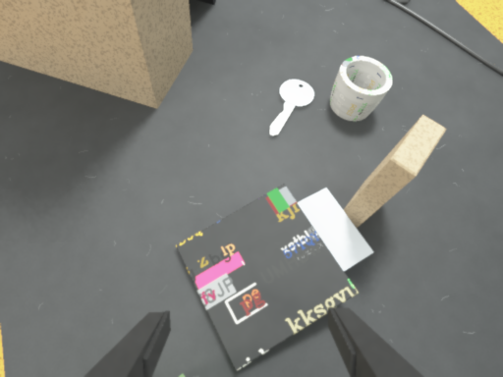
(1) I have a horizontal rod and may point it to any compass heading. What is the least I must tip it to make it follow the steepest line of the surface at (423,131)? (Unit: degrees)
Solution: 0 deg
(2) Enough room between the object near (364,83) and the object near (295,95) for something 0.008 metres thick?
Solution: Yep
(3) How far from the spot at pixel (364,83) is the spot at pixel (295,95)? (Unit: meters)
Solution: 0.053 metres
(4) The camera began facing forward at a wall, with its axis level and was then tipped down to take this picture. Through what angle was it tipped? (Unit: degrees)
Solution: 62 deg
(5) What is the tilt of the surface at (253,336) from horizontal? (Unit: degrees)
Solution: 12 deg
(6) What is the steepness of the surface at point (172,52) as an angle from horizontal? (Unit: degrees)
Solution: 90 deg
